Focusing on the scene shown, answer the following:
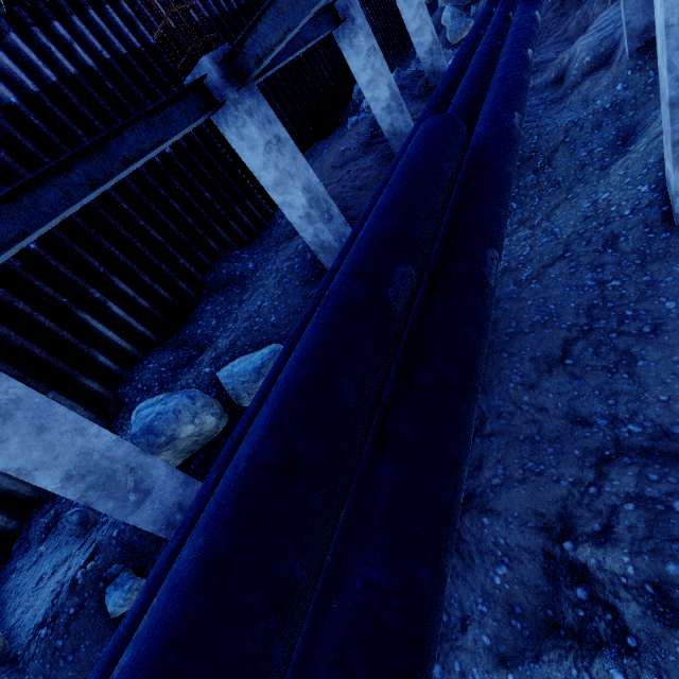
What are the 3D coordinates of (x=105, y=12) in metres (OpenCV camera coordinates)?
(-5.48, -7.67, 7.95)

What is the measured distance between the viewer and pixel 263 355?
528 cm

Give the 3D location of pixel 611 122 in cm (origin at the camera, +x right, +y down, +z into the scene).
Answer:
(518, -413, 646)

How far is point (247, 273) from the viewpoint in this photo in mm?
8844

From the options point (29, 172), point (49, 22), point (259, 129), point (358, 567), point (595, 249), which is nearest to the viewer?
point (358, 567)

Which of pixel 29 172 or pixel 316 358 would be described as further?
pixel 29 172

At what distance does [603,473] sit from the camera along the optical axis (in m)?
2.98

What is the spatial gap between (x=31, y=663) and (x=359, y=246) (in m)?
6.12

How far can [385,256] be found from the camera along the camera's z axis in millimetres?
2590

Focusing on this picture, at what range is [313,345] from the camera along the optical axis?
214 cm

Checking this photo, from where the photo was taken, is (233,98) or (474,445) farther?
(233,98)

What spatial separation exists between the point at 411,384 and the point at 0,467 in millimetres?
3298

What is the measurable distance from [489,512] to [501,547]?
0.28 metres

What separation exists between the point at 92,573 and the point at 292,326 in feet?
15.0

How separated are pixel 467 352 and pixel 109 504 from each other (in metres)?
3.52

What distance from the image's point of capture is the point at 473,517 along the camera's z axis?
3195mm

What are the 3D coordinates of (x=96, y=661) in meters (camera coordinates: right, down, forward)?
(-2.84, 3.76, 3.96)

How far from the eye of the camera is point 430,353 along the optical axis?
97.5 inches

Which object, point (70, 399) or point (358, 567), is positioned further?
point (70, 399)

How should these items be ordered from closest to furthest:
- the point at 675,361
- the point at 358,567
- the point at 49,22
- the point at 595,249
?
the point at 358,567
the point at 675,361
the point at 595,249
the point at 49,22

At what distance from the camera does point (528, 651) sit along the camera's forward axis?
8.70ft

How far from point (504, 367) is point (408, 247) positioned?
223 cm

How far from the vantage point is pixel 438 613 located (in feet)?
5.63
